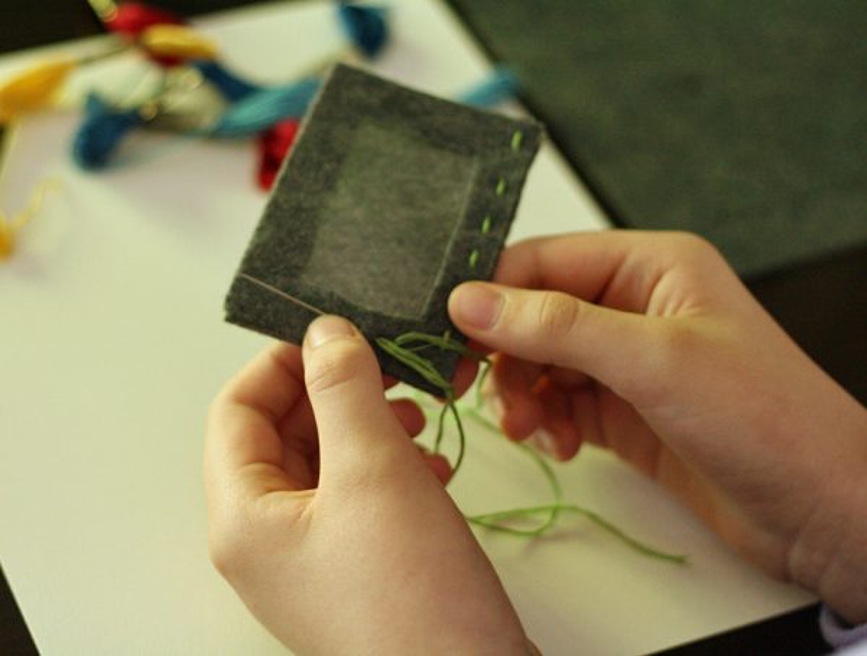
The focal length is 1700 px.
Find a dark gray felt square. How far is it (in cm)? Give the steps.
Position in the image: (382, 216)
Edges: (260, 331), (497, 114)
Apparent size = √((497 − 260)² + (331 − 114)²) = 321 px
Real size ≈ 8.3 cm
Depth = focal length × real size / apparent size = 1700 × 8.3 / 321 = 44.0 cm
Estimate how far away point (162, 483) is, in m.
0.458
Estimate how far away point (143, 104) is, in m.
0.558
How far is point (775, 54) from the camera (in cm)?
61.3
